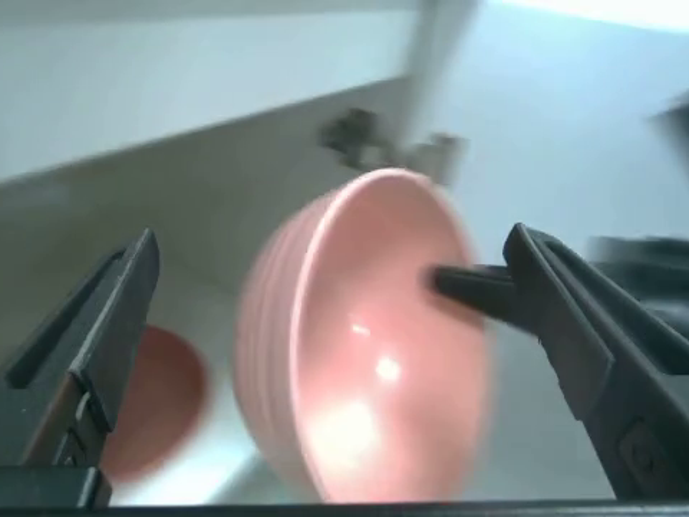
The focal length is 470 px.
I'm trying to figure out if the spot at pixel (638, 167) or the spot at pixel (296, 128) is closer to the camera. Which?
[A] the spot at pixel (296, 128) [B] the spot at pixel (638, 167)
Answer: B
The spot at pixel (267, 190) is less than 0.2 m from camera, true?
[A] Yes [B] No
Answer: B
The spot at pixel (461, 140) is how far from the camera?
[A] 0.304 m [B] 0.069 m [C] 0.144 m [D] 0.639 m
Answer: A
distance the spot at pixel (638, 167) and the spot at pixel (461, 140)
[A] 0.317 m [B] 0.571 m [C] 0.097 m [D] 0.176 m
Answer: C
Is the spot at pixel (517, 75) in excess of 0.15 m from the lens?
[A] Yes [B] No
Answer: A
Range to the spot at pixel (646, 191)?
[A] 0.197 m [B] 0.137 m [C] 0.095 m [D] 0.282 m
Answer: D
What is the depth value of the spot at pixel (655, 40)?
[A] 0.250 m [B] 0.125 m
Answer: A
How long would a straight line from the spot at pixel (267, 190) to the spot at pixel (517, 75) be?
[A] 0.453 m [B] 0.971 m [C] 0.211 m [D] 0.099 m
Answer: C
